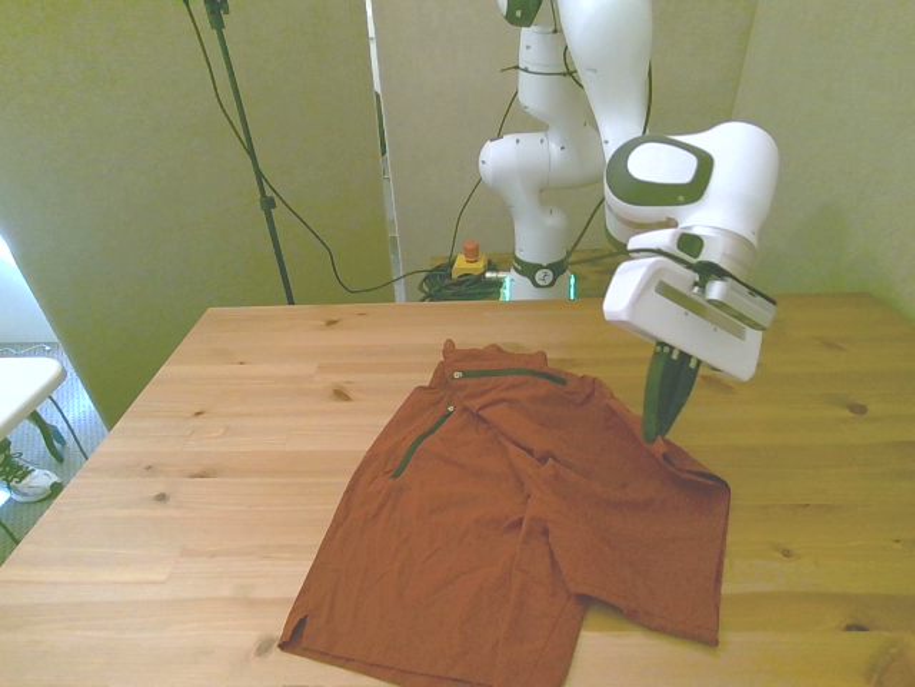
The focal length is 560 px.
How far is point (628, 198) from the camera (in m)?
0.601
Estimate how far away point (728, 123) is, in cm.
60.0
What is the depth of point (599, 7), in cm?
64.4
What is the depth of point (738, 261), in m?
0.566
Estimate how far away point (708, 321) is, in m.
0.589
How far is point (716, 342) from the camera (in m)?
0.595
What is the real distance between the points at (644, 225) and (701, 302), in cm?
11.1
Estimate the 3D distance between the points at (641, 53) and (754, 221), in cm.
26.1
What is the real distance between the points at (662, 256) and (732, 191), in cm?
10.7
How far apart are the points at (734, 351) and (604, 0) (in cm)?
42.2
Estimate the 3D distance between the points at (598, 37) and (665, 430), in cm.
45.9
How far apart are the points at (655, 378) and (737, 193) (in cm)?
20.5
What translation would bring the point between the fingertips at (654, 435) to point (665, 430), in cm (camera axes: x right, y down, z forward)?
0.9, -0.7, -0.8
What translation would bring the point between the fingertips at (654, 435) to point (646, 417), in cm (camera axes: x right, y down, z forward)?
-0.7, -1.9, 0.2
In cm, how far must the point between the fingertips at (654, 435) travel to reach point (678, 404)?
4.1
